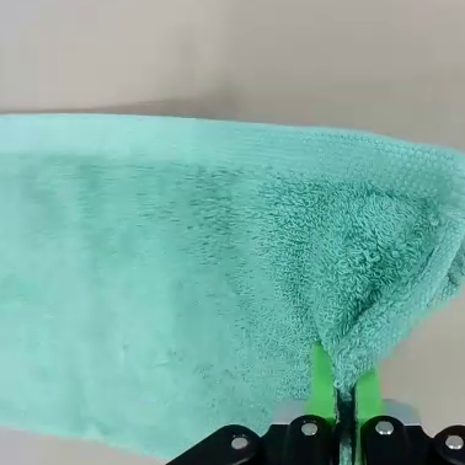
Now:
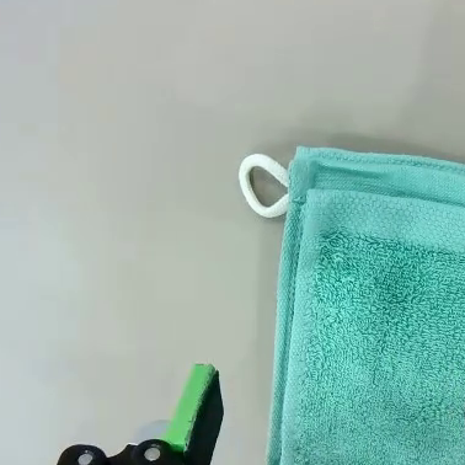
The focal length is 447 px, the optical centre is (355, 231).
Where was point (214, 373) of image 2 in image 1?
on the gripper
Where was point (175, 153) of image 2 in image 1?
out of view
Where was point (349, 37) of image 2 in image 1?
out of view
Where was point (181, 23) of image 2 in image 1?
out of view
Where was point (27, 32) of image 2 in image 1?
out of view
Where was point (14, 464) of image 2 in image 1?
out of view
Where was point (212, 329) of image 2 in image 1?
out of view
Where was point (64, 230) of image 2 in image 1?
out of view
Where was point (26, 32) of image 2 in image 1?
out of view
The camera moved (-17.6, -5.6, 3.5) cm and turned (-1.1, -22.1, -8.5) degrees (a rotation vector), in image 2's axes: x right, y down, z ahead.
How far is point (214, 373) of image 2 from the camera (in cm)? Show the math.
Match in image 1: it moves with the camera, so can't triangulate
Estimated depth ≈ 12.2 cm
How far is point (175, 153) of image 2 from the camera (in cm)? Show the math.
Match in image 1: out of view, so can't triangulate
Estimated depth ≈ 19.9 cm
